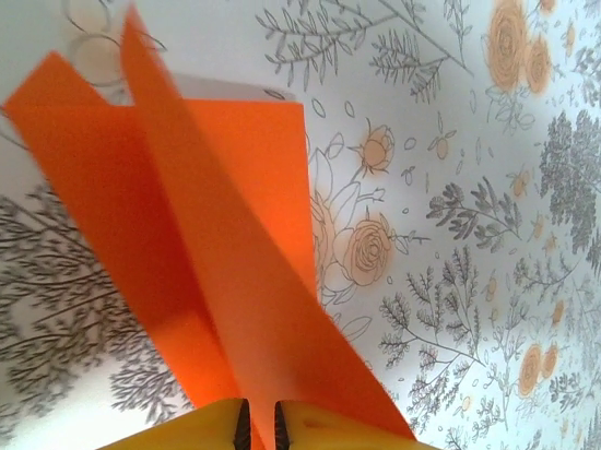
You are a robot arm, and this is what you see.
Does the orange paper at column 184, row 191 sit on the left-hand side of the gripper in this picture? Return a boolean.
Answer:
true
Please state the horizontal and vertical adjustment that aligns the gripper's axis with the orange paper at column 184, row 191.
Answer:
left by 1.9 cm; up by 4.2 cm
